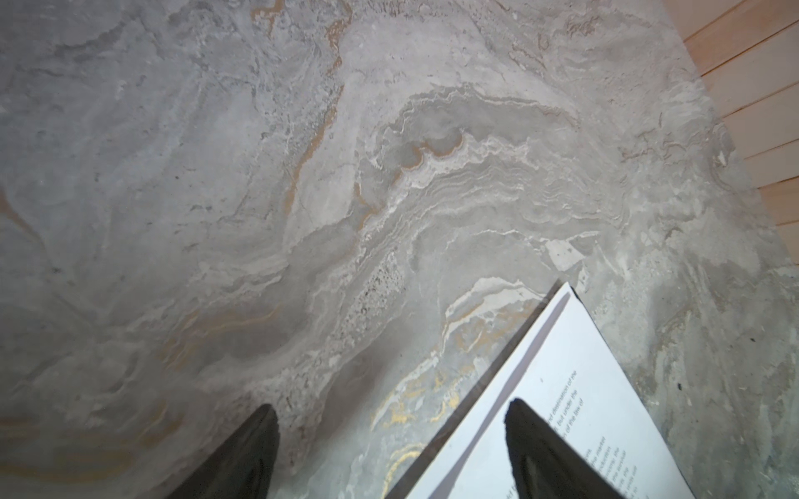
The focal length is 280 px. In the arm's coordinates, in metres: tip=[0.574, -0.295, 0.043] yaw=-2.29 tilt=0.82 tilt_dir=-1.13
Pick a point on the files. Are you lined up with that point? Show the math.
Files: pixel (584, 411)
Spot straight below the gripper: (366, 405)
Error right in the image ≈ 0.135 m
Error up in the image ≈ -0.015 m
Image right, in the arm's axes = (cos(yaw), sin(yaw)) = (cos(-2.29), sin(-2.29)) = (-0.659, -0.752)
Image up, in the arm's axes = (-sin(yaw), cos(yaw)) = (0.752, -0.659)
Move = error right × image right + error up × image up = 0.135 × (-0.659, -0.752) + (-0.015) × (0.752, -0.659) = (-0.100, -0.092) m
Target = tip + move = (0.574, -0.295) + (-0.100, -0.092) = (0.474, -0.387) m
Length of the move = √((-0.100)² + (-0.092)²) = 0.136 m
Lined up (within 0.02 m)? 0.136 ≥ 0.02, so no
